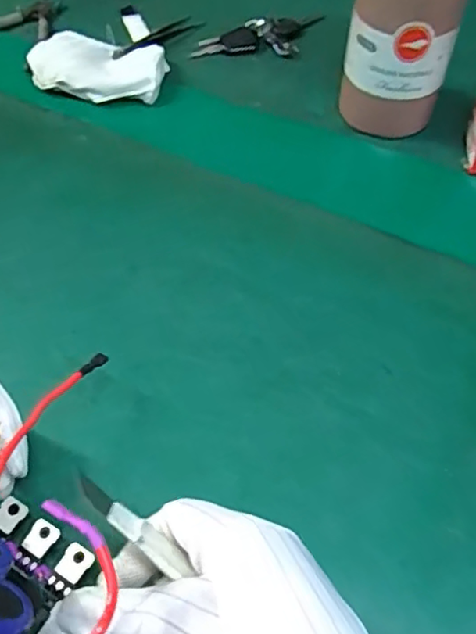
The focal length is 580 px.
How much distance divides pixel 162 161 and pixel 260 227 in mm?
113

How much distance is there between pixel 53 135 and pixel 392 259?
324 millimetres

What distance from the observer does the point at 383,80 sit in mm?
528

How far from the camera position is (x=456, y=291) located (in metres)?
0.439

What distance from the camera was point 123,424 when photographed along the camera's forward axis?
0.370m

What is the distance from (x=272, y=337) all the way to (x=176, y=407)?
3.43 inches

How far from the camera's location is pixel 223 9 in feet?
2.333

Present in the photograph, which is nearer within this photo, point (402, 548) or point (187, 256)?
point (402, 548)

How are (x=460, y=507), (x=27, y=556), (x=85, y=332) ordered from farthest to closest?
(x=85, y=332)
(x=460, y=507)
(x=27, y=556)

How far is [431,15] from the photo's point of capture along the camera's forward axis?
1.604 ft

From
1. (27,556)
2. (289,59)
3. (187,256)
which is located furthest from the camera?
(289,59)

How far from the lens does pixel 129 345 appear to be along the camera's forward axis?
413 millimetres

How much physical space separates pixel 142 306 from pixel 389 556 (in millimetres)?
242

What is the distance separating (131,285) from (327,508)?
8.76 inches

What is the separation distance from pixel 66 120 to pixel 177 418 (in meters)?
0.332

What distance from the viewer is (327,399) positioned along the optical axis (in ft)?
1.251

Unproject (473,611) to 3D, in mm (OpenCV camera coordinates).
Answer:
(127, 159, 300)

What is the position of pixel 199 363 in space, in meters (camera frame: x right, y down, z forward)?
(-0.026, 0.033, 0.401)

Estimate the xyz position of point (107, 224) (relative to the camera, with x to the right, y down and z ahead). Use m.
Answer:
(-0.106, -0.073, 0.484)

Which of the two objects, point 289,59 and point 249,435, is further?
point 289,59

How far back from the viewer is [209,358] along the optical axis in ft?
1.326

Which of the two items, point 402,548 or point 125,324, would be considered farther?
point 125,324

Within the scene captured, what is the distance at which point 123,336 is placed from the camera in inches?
16.47
